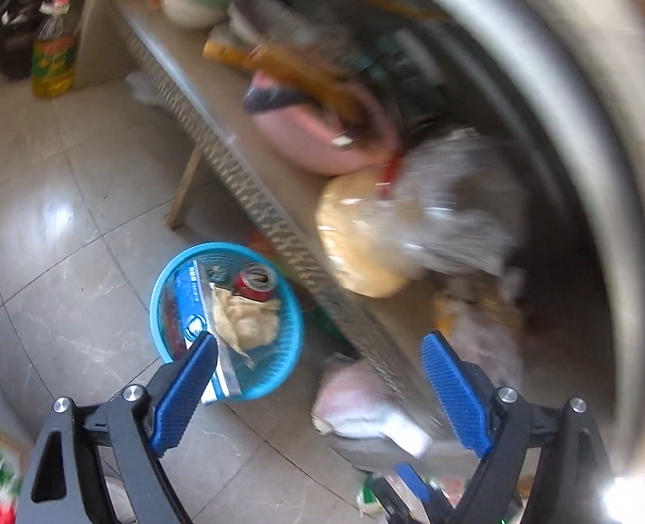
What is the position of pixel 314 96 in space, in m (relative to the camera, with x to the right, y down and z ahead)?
(-0.009, -0.221, 0.331)

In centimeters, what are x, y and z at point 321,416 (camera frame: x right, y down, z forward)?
(-0.1, 37.0, 60.8)

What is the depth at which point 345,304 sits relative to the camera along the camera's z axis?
37.6 cm

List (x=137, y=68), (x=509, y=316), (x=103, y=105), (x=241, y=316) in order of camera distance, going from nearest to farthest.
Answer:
1. (x=241, y=316)
2. (x=509, y=316)
3. (x=103, y=105)
4. (x=137, y=68)

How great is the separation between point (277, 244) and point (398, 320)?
0.210 meters

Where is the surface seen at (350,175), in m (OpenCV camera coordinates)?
(0.039, -0.120, 0.378)

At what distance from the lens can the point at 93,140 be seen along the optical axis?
522 millimetres

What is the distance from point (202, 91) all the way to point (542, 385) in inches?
29.78

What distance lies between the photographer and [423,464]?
43.1 cm

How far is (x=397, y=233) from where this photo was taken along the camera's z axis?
302mm

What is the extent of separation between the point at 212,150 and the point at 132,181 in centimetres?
38.7

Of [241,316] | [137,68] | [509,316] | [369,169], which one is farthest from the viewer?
[137,68]

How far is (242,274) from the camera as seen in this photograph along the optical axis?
45.0 centimetres

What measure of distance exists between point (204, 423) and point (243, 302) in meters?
0.309

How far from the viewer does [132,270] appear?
51.2 centimetres

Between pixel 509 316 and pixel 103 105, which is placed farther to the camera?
pixel 103 105

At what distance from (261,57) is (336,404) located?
681 mm

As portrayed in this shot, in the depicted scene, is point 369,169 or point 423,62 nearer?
point 369,169

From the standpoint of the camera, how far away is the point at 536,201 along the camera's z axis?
485 millimetres

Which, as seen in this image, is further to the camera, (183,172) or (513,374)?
(183,172)

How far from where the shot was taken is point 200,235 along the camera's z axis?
65.3 centimetres

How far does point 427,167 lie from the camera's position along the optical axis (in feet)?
0.846

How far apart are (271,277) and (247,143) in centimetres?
22.5
